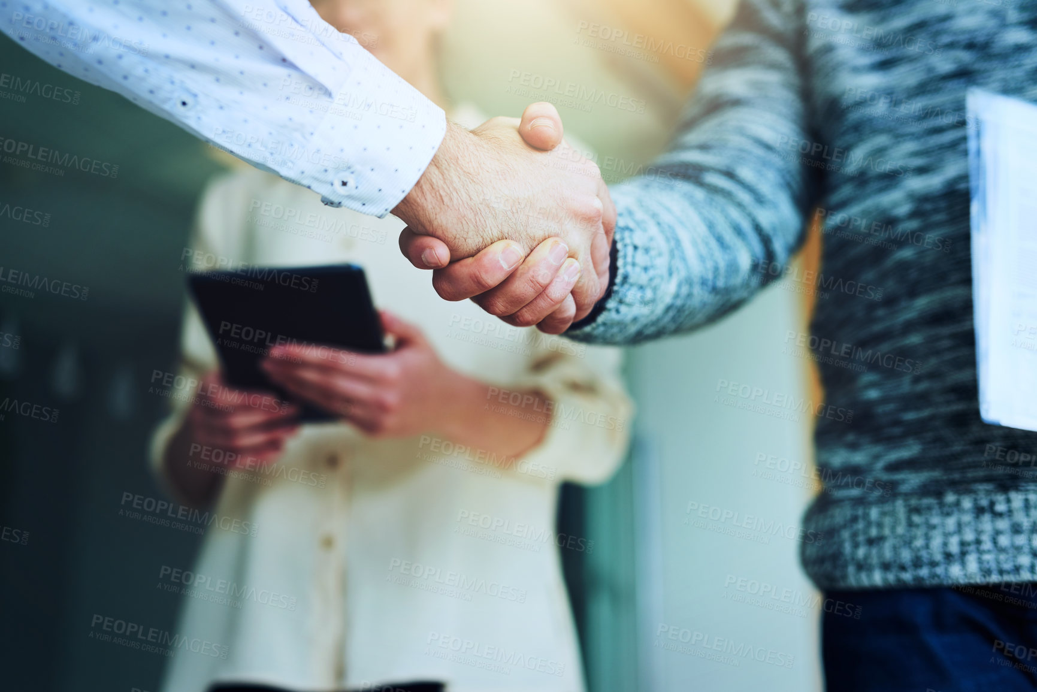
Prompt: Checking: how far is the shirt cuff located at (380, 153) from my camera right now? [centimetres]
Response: Around 55.9 centimeters.

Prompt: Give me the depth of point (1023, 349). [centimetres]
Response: Around 61.4 centimeters.

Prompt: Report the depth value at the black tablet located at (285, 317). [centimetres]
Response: Around 87.5 centimeters.

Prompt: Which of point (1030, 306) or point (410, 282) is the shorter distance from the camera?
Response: Point (1030, 306).

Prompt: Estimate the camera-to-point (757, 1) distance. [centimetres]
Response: Around 87.4 centimeters.

